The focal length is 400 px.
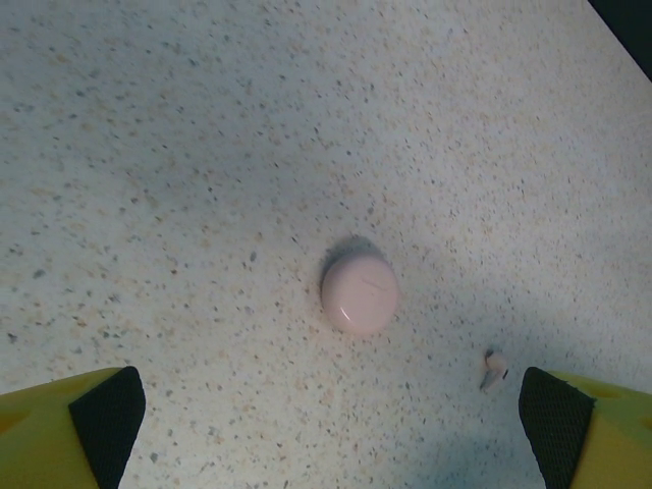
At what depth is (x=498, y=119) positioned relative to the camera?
0.334 metres

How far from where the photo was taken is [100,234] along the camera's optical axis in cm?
17.7

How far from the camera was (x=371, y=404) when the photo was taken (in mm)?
246

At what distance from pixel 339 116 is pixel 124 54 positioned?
122 mm

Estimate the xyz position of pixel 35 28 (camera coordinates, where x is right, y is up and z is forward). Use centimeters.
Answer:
(-12.6, 9.4, 17.1)

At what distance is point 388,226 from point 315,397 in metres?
0.117

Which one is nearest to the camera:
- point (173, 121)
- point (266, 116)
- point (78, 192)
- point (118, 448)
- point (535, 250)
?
point (118, 448)

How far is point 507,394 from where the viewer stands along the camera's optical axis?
314mm

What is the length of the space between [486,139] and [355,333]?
0.204m

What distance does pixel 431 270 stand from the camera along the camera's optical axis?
28.1 cm

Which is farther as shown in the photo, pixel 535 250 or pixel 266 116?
pixel 535 250

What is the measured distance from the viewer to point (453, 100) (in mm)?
307

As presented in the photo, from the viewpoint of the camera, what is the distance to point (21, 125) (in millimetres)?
166

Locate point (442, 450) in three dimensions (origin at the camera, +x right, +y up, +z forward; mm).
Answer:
(81, -144, 274)

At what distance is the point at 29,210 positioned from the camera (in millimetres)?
165

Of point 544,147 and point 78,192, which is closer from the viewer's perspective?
point 78,192

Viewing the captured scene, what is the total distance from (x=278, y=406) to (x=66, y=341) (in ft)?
0.354

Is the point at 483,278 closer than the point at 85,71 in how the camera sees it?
No

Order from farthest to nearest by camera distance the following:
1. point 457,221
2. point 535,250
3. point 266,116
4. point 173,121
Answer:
point 535,250
point 457,221
point 266,116
point 173,121

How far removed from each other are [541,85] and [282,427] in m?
0.375

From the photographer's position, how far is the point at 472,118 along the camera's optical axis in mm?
316

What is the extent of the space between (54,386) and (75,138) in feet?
0.447

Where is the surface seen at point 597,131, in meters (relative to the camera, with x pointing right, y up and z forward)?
(0.293, 0.121, 0.423)
